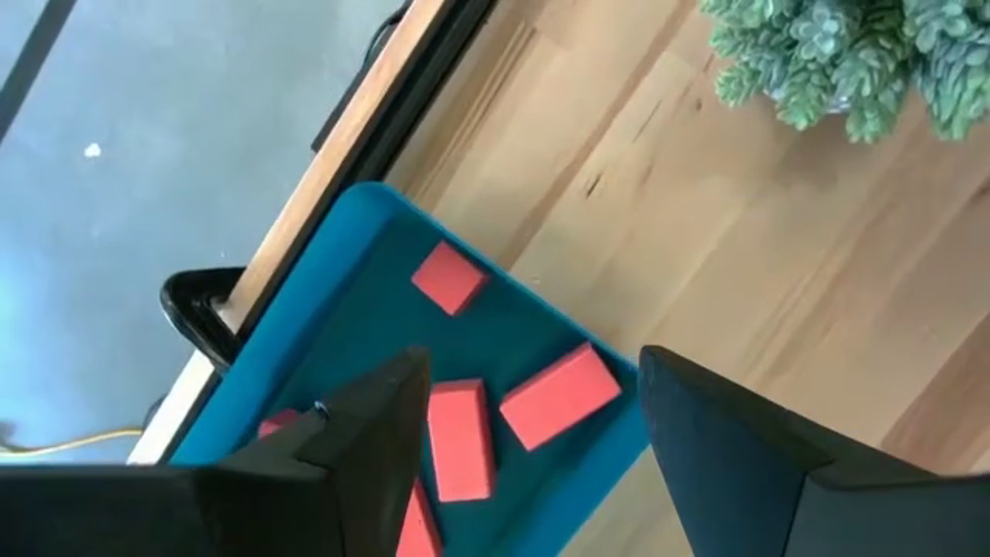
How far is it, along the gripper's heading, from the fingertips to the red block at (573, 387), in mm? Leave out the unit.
135
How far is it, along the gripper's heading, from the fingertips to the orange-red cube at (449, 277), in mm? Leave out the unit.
164
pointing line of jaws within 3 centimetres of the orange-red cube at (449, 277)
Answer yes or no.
No.
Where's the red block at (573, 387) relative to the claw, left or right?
right
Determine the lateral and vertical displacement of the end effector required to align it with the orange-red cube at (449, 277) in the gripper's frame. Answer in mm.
38 left and 36 down
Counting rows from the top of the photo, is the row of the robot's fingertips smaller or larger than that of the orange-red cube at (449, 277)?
Larger.
